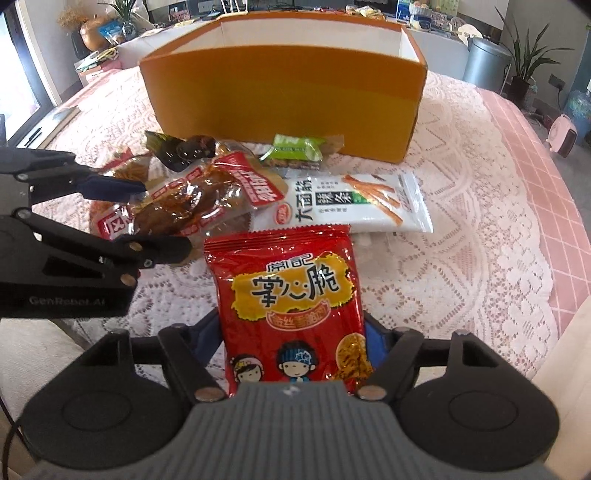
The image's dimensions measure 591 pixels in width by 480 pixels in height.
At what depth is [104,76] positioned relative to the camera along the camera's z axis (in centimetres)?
57.7

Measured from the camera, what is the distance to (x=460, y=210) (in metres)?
0.241

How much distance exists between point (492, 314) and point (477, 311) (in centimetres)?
1.8

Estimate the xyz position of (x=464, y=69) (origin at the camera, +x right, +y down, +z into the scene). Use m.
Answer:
(1.006, -1.051, 1.142)

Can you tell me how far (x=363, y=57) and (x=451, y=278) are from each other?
200 mm

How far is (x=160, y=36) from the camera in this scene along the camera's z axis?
1.347 metres

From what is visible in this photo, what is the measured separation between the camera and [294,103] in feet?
0.802

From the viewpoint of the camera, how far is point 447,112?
0.346 meters

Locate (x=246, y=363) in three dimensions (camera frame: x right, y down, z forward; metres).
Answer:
(-0.022, 0.053, 0.119)

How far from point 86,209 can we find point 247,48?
25.7cm

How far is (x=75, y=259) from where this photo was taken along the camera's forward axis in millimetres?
110

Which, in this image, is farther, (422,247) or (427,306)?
(422,247)

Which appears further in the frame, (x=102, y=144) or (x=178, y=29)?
(x=178, y=29)

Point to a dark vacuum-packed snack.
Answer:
(188, 151)

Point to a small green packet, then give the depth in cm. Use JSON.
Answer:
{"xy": [296, 148], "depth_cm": 25.3}

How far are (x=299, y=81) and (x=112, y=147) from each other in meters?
0.299

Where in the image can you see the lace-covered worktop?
(462, 229)

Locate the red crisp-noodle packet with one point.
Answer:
(292,314)

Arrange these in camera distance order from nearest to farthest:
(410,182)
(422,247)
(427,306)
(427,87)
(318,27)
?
1. (427,306)
2. (422,247)
3. (410,182)
4. (318,27)
5. (427,87)

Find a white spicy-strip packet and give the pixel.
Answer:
(355, 203)

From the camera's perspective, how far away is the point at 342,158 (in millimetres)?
282

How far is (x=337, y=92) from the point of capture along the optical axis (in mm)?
224
